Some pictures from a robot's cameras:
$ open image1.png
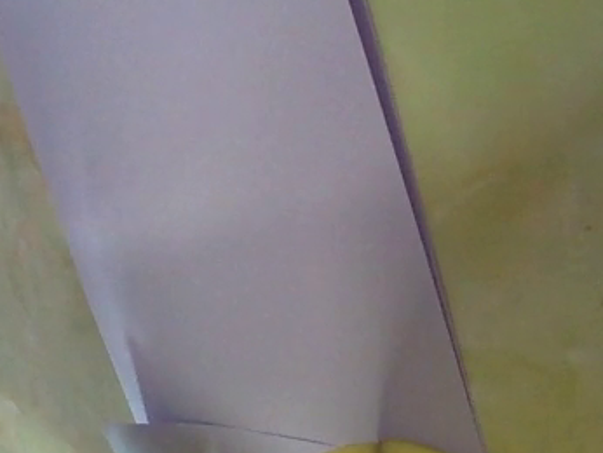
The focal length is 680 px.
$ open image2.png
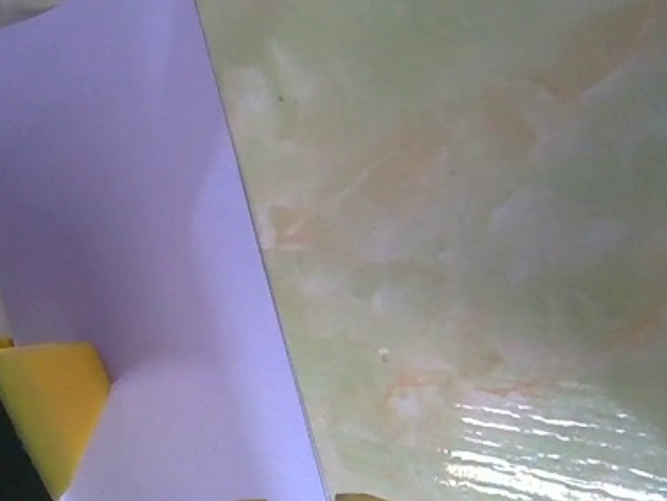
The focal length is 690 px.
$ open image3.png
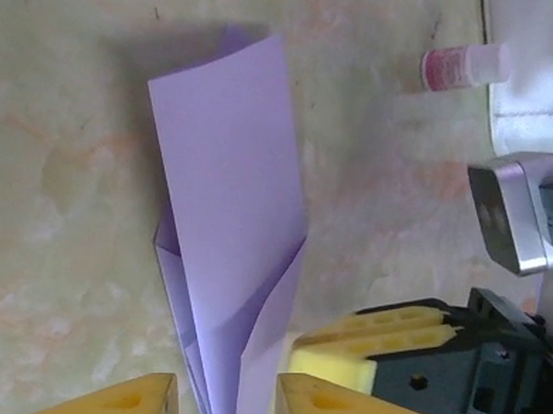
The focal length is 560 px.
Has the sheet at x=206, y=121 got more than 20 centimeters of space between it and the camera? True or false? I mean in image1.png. False
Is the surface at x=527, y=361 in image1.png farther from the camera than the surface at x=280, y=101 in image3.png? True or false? False
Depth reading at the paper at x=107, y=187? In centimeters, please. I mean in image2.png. 17.3 centimeters
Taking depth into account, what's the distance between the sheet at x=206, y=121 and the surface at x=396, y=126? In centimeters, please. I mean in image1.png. 3.8 centimeters
